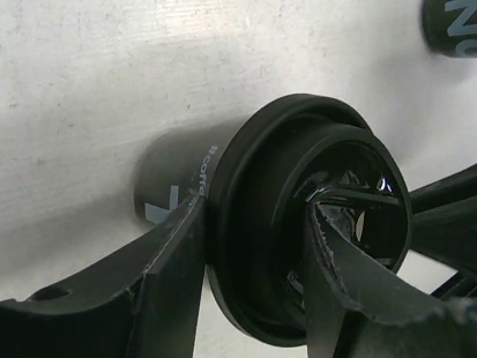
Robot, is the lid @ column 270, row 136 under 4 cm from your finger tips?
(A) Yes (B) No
(A) Yes
